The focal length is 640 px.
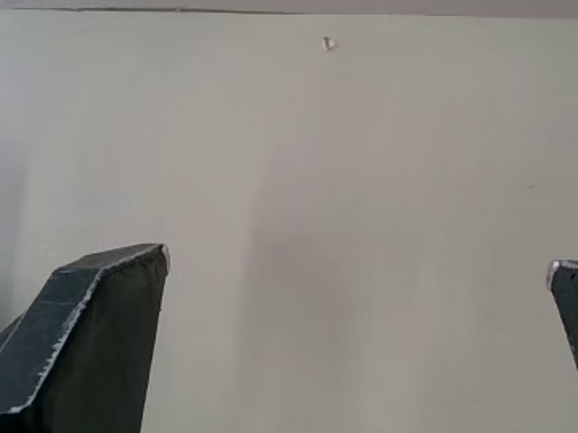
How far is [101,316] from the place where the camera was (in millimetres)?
73

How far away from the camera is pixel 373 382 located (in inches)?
4.87

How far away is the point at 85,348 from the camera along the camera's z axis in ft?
0.224

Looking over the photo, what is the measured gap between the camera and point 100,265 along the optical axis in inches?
3.12

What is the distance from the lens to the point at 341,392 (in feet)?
0.406

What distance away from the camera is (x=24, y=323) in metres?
0.068

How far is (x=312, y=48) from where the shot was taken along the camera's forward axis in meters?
0.155

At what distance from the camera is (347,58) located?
154 millimetres

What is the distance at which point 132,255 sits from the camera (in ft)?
0.281
